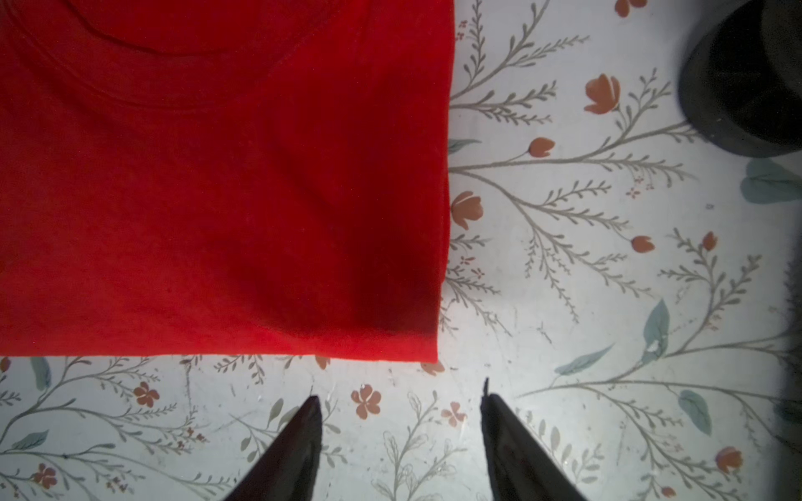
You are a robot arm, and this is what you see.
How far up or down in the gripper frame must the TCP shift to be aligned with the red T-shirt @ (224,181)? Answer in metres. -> It's 0.056 m up.
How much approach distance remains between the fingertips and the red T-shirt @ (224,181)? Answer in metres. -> 0.068 m ahead.
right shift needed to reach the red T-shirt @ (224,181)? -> no
